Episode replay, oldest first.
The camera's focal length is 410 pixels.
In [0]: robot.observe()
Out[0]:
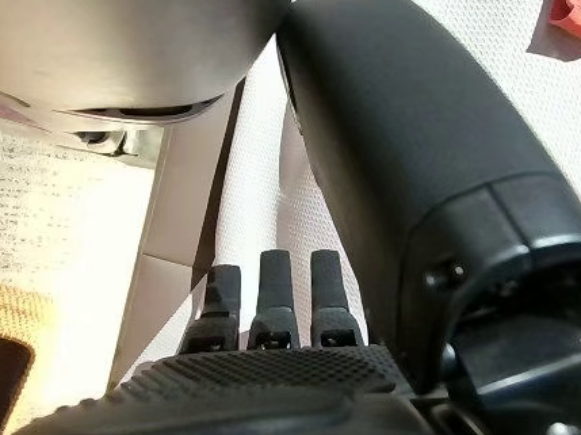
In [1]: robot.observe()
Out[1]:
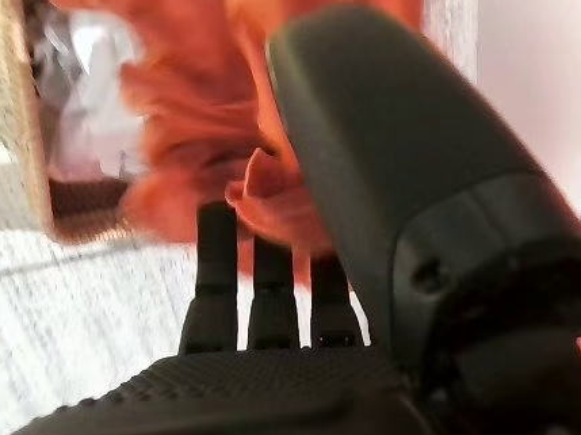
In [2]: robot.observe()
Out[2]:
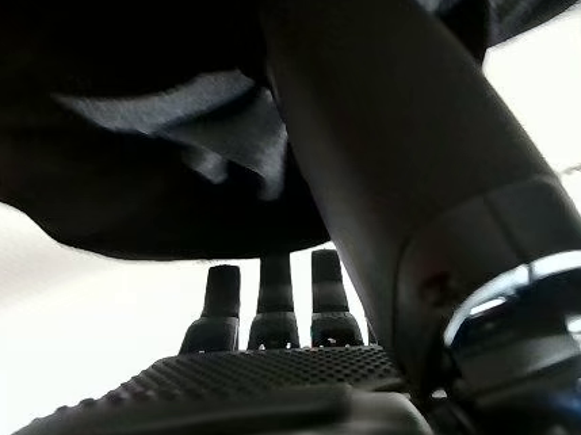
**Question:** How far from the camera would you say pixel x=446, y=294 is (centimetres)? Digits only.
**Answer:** 5.3

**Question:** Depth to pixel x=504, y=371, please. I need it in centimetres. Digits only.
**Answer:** 5.2

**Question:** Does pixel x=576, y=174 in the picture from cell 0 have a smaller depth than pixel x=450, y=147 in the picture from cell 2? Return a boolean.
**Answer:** false

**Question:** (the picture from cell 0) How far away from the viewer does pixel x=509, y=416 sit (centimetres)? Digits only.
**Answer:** 5.0

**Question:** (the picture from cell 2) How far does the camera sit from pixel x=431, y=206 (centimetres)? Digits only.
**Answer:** 5.5

